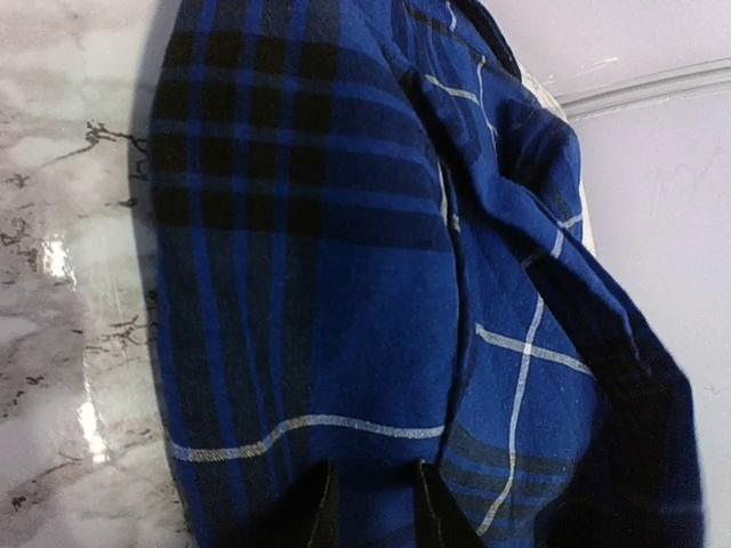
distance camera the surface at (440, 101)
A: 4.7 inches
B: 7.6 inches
A
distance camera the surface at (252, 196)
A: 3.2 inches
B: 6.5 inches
A
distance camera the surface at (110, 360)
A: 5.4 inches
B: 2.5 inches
B
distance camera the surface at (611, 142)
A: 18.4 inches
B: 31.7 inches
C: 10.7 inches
A
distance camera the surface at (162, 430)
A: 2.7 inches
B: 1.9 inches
A
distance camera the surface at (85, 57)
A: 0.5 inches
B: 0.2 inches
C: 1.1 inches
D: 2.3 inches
D
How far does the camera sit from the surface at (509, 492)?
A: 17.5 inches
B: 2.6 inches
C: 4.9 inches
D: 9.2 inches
C
